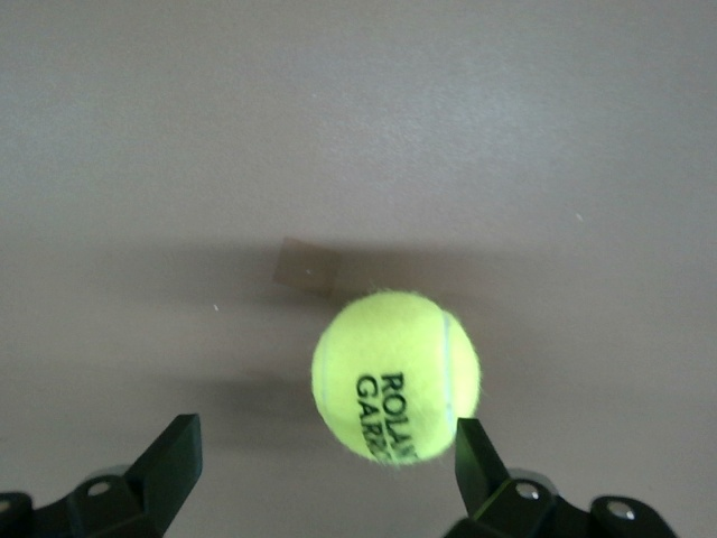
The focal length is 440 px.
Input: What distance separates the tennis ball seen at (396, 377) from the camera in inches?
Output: 6
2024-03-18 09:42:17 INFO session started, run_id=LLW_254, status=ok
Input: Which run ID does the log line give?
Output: LLW_254
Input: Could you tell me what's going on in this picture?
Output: A bright yellow-green ball with black lettering sits on a plain grey surface near the two black fingers of a gripper, with a small brownish square patch behind it.
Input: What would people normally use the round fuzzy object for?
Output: It is normally hit back and forth with rackets in a game of tennis.
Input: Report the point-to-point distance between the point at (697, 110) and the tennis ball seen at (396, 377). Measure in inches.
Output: 7
